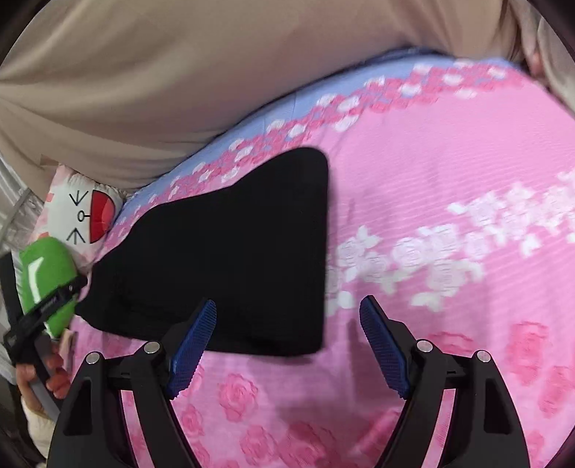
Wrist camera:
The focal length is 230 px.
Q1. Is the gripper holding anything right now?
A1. No, there is nothing held between the gripper's fingers.

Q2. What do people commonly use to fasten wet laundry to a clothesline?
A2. Clothes pegs

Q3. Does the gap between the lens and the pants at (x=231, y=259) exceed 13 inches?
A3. No.

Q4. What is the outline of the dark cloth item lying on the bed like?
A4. It is long and uneven, with one wide end and a narrower end.

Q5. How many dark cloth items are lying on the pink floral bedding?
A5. Just one

